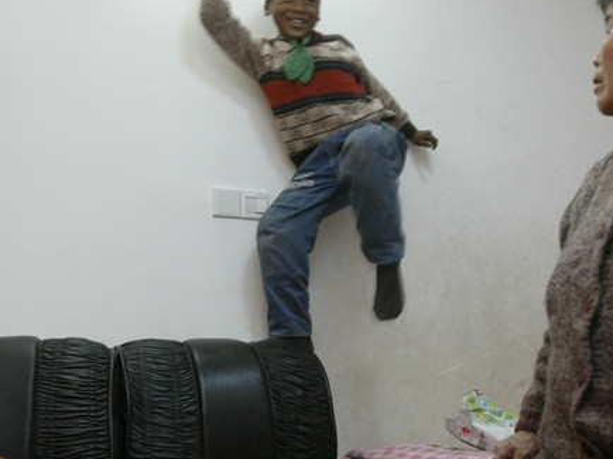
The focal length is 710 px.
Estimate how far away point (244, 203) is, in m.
2.146
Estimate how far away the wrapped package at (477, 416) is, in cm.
192.1
